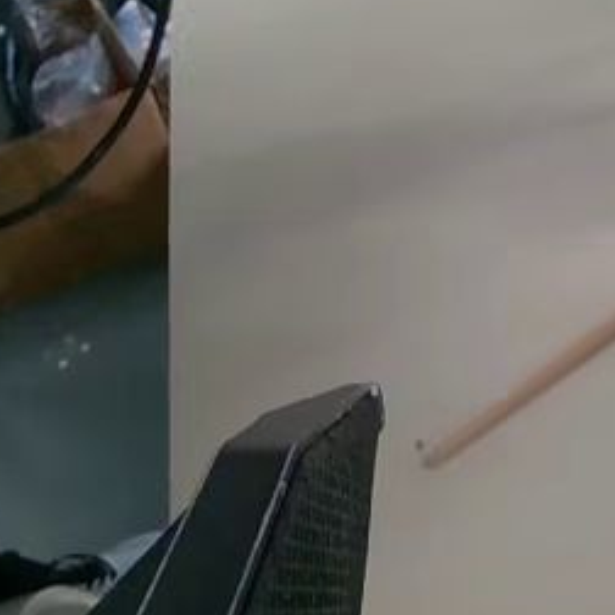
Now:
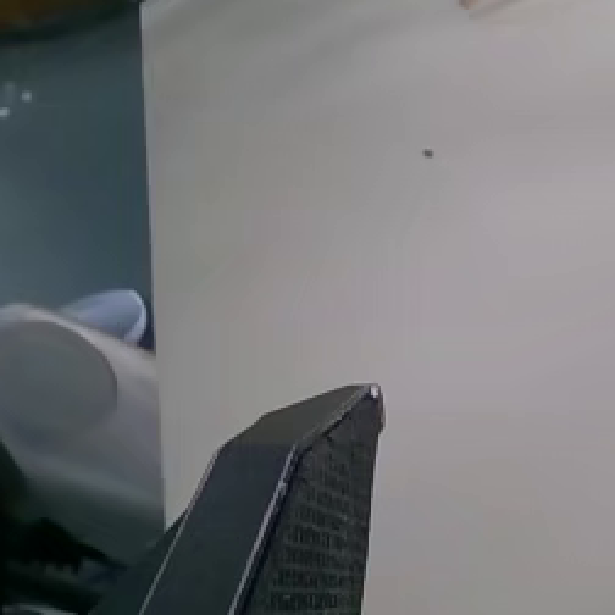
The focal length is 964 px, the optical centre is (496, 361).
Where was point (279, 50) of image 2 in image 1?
[284, 353]
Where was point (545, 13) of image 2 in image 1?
[521, 305]
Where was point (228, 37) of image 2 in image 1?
[239, 343]
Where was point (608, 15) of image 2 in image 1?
[578, 304]
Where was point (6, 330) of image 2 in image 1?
out of view
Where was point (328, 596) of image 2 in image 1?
on the gripper
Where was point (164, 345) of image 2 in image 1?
out of view
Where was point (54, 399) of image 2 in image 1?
out of view
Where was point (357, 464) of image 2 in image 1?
on the gripper
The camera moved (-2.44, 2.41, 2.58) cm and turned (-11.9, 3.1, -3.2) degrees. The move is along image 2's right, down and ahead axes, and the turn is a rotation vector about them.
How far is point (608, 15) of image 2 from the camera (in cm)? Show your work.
Match in image 1: (578, 304)
Lens distortion: small
Without the rotation = (578, 304) rotated by (11.9, -3.1, 3.2) degrees = (536, 102)
Disparity in y = 102 - 15 = 87 px
Pixels from centre = 102 - 361 = -259 px
Depth = (focal length * move down - pixels from centre * move ahead) / disparity = (964 * 2.41 - (-259) * 2.58) / 87 = (2323.24 - (-668.22)) / 87 = 2991.46 / 87 = 34.4 cm
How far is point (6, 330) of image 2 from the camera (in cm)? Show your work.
Match in image 1: out of view, so can't triangulate
Depth ≈ 38.1 cm
